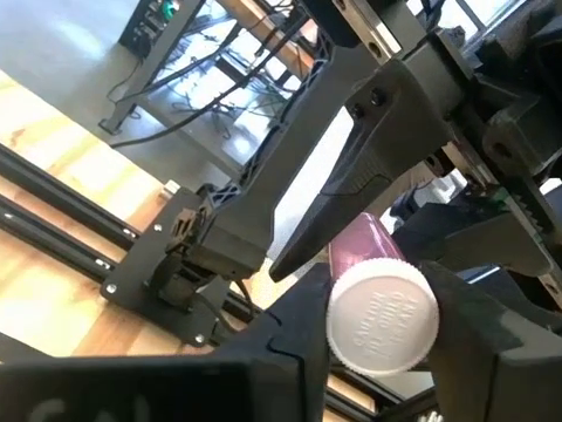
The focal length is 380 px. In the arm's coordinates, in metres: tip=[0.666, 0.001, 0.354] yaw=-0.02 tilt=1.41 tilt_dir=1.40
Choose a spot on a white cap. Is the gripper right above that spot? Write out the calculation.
White cap: pixel (382, 317)
Going straight down, the gripper lands at: (371, 280)
Gap right in the picture ≈ -0.009 m (as if seen from straight overhead; perspective puts the point's pixel right of the landing spot)
Gap up in the picture ≈ -0.024 m
Picture right, in the arm's axes = (cos(yaw), sin(yaw)) = (cos(-0.02), sin(-0.02)) = (1.000, -0.020)
Picture up, in the arm's axes = (-sin(yaw), cos(yaw)) = (0.020, 1.000)
Move = gap right × picture right + gap up × picture up = -0.009 × (1.000, -0.020) + (-0.024) × (0.020, 1.000) = (-0.009, -0.024) m
Target = tip + move = (0.666, 0.001) + (-0.009, -0.024) = (0.657, -0.023) m
Distance to move = √((-0.009)² + (-0.024)²) = 0.026 m
Lined up (within 0.02 m)? 0.026 ≥ 0.02, so no
